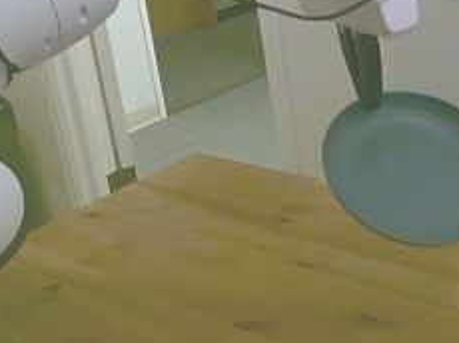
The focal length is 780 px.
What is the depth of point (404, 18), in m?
0.726
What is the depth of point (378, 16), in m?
0.733
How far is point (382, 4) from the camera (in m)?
0.716
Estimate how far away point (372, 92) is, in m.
0.833
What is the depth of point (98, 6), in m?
0.551
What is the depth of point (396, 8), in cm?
72.1
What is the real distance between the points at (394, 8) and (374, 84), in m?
0.133
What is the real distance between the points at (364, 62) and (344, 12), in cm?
5.8
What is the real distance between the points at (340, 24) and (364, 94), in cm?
8.0
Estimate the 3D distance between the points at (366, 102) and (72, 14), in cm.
38.5
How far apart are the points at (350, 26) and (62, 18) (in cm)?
35.3
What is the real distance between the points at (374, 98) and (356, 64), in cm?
4.2
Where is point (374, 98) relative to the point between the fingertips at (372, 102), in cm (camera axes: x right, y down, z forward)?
0.1, -0.5, -1.1
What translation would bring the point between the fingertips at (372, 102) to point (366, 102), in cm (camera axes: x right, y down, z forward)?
-0.7, 0.0, -1.0
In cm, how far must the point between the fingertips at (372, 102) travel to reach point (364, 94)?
1.8
